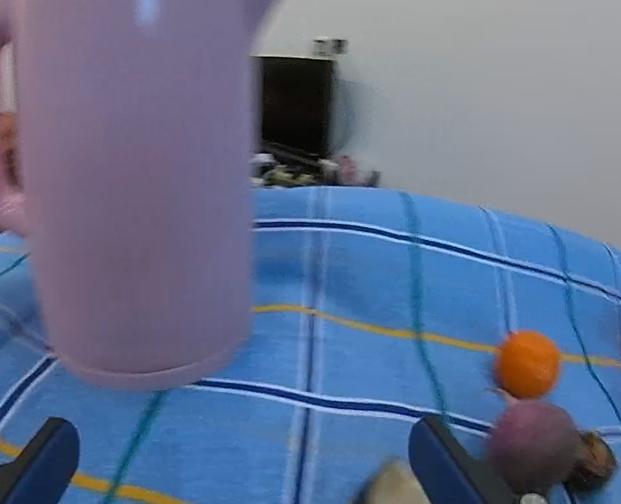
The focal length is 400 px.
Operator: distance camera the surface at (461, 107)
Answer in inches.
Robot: 53.7 in.
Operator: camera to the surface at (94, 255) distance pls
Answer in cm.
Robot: 16.0 cm.
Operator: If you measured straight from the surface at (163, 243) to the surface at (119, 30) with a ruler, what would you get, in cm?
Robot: 9.5 cm.
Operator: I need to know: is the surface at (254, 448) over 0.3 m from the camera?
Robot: No.
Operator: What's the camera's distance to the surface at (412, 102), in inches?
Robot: 58.9 in.
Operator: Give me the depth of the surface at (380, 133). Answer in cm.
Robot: 163.3 cm.
